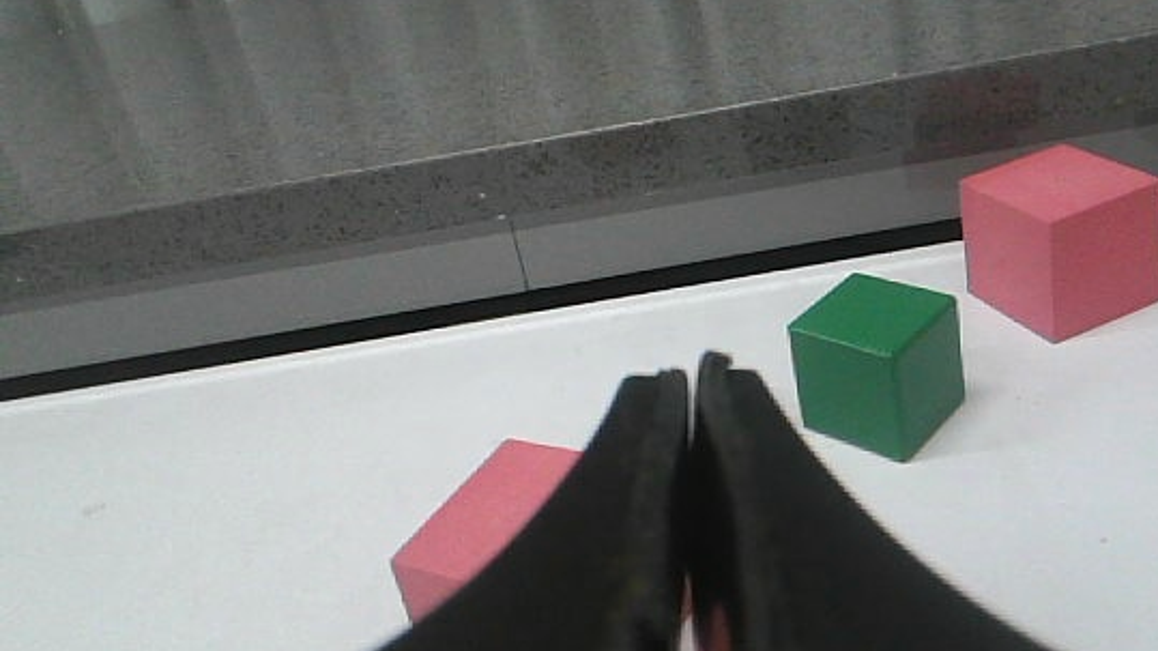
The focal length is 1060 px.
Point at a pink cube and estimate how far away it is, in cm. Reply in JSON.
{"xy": [1062, 222], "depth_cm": 43.6}
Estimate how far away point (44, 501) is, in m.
0.47
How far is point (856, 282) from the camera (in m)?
0.43
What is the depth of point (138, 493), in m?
0.47
